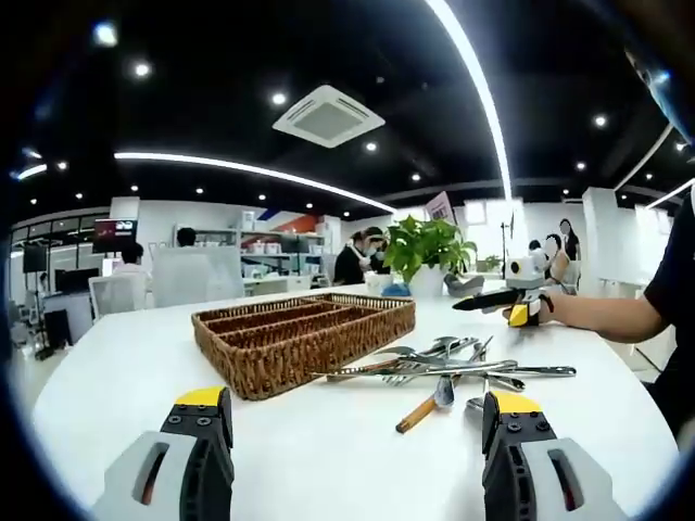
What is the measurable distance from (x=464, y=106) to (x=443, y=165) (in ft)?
5.22

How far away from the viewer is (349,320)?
0.40 metres

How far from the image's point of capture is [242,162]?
2817 millimetres

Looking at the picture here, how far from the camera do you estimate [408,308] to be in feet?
1.31

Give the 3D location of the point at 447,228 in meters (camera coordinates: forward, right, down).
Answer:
(0.751, 0.311, -0.187)

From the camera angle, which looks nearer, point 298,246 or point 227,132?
point 227,132

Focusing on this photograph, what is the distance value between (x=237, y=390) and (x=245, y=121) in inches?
114.23

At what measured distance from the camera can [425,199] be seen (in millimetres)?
4839

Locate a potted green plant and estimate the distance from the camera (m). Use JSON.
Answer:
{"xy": [429, 252], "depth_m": 0.786}

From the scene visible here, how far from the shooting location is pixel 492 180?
367.0 cm

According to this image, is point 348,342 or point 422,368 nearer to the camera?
point 422,368

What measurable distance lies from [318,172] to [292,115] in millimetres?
1815

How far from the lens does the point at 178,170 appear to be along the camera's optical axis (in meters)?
2.54

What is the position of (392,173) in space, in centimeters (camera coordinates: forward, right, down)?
(380.6, 59.7, -196.7)

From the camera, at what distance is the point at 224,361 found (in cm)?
19.3

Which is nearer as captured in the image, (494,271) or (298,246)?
(494,271)

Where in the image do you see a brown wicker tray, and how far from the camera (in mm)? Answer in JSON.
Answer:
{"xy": [285, 364], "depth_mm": 204}

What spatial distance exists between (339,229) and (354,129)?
3.49m

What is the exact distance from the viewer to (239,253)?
3.299ft
